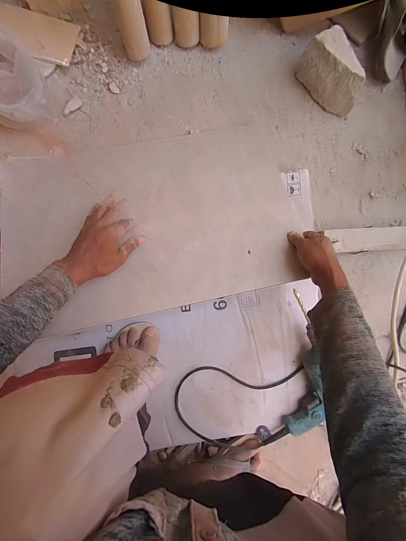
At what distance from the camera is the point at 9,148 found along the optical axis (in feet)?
1.815

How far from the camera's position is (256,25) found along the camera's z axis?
2.043ft

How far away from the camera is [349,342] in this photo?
0.346m

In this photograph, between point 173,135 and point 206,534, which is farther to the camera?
point 173,135

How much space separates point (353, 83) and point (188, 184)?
0.430 m

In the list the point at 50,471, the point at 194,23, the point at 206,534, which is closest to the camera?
the point at 50,471

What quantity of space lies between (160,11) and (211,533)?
0.851 metres

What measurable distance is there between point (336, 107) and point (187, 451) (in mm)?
915

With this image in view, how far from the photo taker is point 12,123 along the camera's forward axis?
541 millimetres

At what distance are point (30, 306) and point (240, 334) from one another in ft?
1.368

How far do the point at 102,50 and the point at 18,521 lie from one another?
31.50 inches

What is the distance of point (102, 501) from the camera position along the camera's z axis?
165 mm

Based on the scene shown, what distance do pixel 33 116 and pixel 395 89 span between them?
0.889 meters

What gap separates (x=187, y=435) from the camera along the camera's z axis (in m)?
0.581

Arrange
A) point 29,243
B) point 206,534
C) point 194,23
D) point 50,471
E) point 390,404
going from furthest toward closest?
1. point 194,23
2. point 29,243
3. point 390,404
4. point 206,534
5. point 50,471

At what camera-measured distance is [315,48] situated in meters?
0.542

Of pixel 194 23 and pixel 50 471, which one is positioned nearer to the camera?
pixel 50 471

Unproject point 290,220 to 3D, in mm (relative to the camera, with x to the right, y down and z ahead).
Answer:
(186, -105, 525)

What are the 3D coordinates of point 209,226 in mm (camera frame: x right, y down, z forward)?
(15, -92, 517)

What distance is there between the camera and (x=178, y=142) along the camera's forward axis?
0.579 metres

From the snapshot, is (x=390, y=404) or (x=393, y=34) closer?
(x=390, y=404)

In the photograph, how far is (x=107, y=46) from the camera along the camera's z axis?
585 mm

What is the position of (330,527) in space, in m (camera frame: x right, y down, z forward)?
(0.145, 0.293, 0.283)
